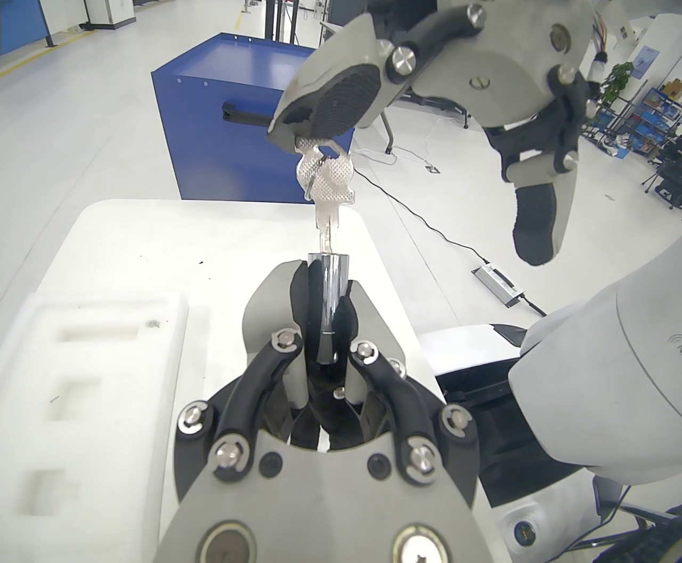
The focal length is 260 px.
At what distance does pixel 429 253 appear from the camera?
1.59m

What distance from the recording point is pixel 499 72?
0.09 meters

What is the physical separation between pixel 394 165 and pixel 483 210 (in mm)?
877

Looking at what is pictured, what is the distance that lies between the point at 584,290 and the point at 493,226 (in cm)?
75.0

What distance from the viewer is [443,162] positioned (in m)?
2.61

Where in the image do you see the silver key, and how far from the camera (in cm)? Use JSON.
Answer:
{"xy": [325, 181], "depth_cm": 11.5}

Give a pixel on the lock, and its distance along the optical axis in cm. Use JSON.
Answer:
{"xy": [328, 299], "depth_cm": 10.6}

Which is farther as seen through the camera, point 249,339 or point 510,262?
point 510,262

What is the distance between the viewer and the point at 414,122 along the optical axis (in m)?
3.30

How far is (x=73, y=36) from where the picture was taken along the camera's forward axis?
3488 mm

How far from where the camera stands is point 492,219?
2.03m

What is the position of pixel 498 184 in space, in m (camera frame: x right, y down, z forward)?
(1.764, -1.048, 2.535)

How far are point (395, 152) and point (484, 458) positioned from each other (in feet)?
8.62

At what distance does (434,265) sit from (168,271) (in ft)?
4.71

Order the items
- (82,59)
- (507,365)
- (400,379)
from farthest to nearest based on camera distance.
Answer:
(82,59), (507,365), (400,379)

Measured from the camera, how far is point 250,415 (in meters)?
0.07

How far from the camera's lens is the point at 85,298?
333 mm

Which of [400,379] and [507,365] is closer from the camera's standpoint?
[400,379]

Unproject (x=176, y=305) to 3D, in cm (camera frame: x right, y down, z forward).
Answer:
(-20.9, 2.6, 35.0)

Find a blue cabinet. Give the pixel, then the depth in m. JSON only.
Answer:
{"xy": [241, 117], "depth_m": 0.493}

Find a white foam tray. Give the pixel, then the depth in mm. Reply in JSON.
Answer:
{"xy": [80, 372], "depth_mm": 281}
